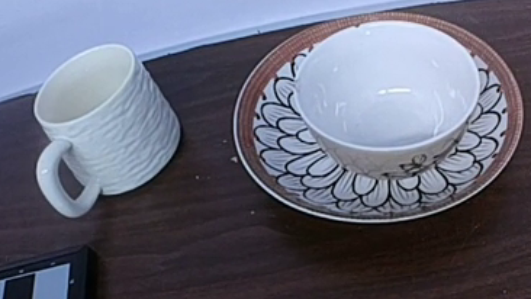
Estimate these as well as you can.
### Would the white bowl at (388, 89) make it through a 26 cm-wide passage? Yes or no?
Yes

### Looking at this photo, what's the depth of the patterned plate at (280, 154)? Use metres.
0.355

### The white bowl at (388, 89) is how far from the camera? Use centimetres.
33.7

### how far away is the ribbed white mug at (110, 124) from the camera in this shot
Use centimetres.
34.4

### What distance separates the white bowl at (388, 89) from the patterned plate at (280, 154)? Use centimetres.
9.0

